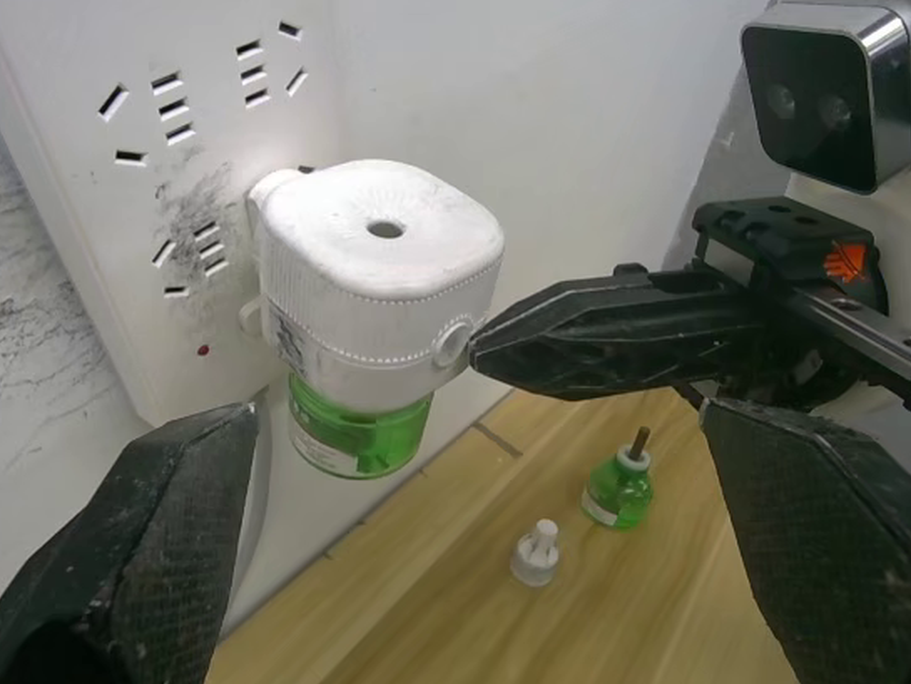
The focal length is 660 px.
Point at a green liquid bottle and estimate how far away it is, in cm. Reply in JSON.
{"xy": [350, 435], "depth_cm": 17.2}
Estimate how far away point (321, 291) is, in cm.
14.1
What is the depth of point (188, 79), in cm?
14.2
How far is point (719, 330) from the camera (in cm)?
15.5
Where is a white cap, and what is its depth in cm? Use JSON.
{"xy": [534, 554], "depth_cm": 37.6}
